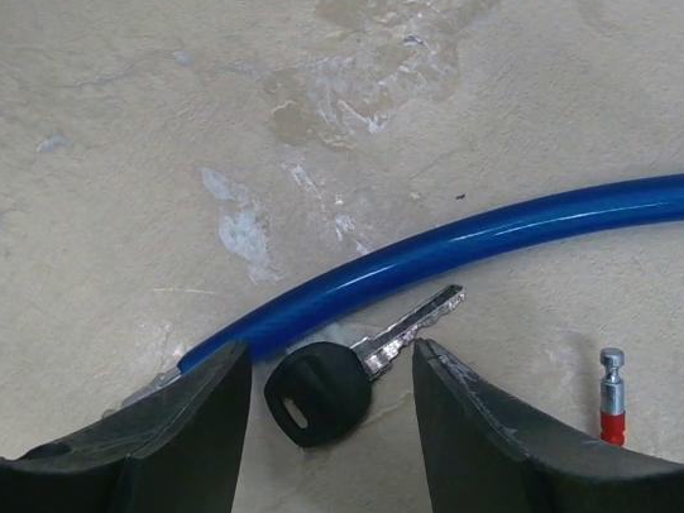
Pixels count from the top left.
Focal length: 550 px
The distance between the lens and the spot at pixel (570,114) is 15.0 cm.
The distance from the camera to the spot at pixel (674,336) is 14.2 cm.
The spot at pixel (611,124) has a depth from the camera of 14.8 cm.
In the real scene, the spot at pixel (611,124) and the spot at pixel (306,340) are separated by 10.3 cm, point to point.
